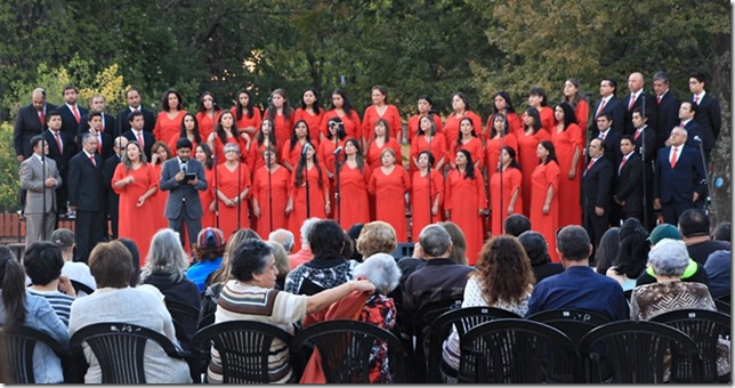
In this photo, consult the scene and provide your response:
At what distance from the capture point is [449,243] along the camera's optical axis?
9.08 m

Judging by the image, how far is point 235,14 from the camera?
34.5 metres

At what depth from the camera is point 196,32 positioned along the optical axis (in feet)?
112

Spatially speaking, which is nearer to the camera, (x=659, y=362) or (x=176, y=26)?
(x=659, y=362)

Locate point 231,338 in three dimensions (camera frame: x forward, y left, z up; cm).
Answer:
(736, 72, -77)

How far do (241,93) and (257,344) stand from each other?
11.6 m

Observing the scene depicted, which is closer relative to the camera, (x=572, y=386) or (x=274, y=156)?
(x=572, y=386)

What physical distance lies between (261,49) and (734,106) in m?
26.8

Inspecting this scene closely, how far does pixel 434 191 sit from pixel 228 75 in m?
17.8

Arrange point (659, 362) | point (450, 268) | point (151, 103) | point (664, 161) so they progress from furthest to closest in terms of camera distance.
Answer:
1. point (151, 103)
2. point (664, 161)
3. point (450, 268)
4. point (659, 362)

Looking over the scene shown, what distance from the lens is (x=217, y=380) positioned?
748cm

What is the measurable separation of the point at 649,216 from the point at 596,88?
25.0 ft

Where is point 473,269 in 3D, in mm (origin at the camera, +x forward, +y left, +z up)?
(8883, -677, -487)

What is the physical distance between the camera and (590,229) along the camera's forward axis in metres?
17.5

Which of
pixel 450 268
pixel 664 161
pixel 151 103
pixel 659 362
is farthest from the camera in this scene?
pixel 151 103

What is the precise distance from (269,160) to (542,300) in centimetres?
987

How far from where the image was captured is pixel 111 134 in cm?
1831

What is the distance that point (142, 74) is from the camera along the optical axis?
3084 cm

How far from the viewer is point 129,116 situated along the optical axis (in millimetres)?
18234

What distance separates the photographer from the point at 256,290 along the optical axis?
7426 mm

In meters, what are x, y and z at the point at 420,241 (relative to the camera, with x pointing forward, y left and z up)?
(9.11, -0.35, -0.31)

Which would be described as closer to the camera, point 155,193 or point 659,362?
point 659,362

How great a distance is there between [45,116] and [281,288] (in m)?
9.90
